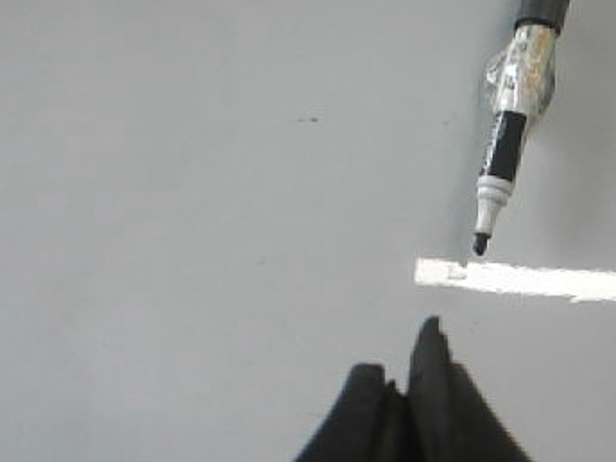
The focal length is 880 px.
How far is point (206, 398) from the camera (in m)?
0.354
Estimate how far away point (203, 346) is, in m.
0.357
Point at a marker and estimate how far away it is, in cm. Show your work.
Location: (520, 76)
Opposite edges: (491, 91), (548, 101)
Apparent size = √((548 − 491)² + (101 − 91)²) = 58 px
Actual size ≈ 2.4 cm
Depth = focal length × actual size ÷ apparent size = 880 × 2.4 ÷ 58 = 36.4 cm
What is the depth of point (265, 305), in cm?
36.1
